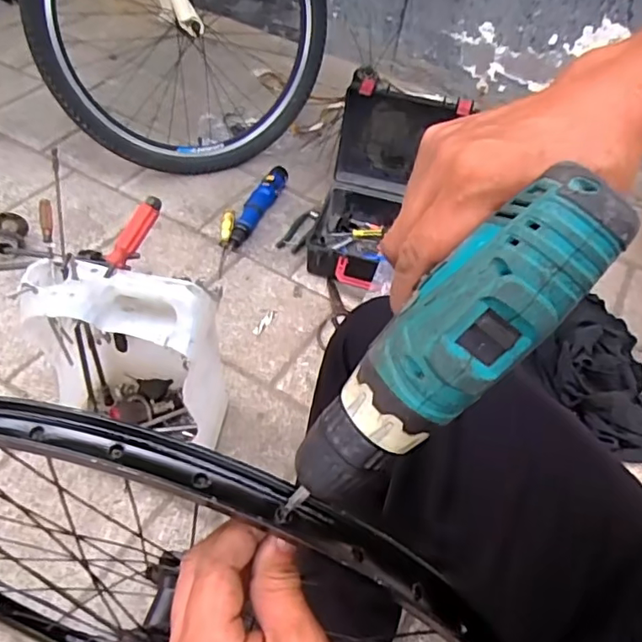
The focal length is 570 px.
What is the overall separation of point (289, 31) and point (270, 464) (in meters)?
1.39

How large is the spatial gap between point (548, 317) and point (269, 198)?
3.610 ft

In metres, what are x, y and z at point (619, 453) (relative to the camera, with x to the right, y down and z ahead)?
(0.497, 0.221, 0.942)

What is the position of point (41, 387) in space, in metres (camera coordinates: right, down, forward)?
(-0.466, 0.112, 0.943)

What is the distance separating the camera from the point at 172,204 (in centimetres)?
129.0

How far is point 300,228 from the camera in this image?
4.127ft

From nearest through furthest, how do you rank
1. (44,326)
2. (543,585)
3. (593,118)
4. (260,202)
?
1. (593,118)
2. (543,585)
3. (44,326)
4. (260,202)

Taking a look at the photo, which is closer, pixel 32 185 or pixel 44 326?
pixel 44 326

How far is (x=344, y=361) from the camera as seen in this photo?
501mm

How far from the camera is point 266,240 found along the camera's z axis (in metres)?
1.25

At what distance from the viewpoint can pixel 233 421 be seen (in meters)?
0.94

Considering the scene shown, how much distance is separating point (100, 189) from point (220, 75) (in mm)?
383

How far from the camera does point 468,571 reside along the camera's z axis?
1.575 ft

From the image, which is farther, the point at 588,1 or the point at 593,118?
the point at 588,1

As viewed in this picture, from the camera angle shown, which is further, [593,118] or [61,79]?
[61,79]

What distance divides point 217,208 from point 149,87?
0.58 metres

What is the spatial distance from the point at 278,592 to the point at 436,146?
9.58 inches

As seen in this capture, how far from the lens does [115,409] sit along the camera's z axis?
868 mm

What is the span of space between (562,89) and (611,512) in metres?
0.35

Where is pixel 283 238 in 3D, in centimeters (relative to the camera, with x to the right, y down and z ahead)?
(-8.1, -17.8, 122.8)

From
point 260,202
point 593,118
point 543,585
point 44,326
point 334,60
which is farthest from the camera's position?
point 334,60

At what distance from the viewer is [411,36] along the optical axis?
1556 mm

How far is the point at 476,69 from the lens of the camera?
1536mm
